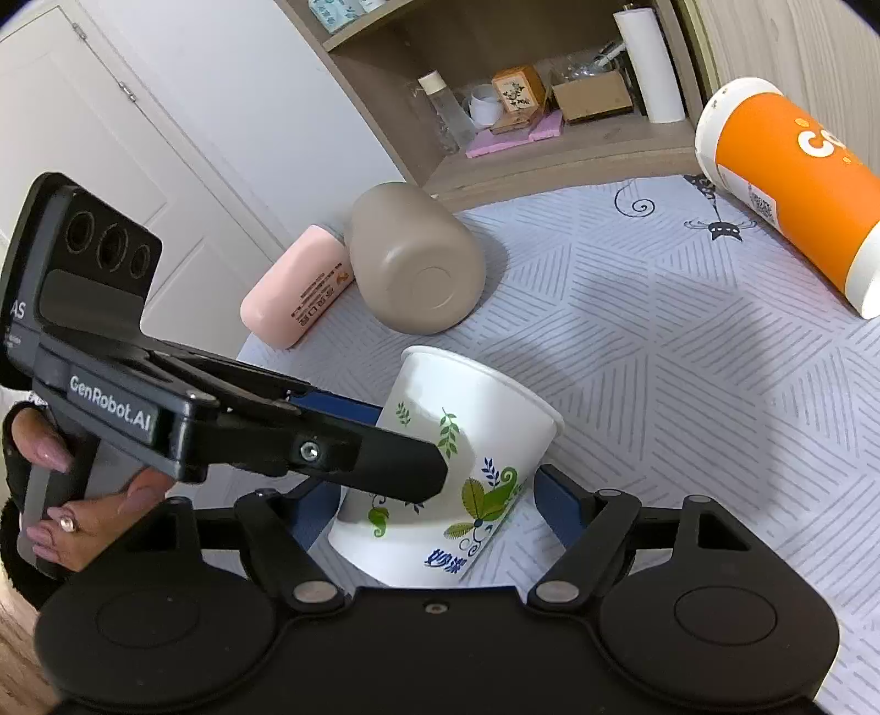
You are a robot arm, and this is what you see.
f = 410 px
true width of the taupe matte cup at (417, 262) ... 7.0 cm.
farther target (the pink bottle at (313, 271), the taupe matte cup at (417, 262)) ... The pink bottle.
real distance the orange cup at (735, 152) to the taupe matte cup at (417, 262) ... 19.1 cm.
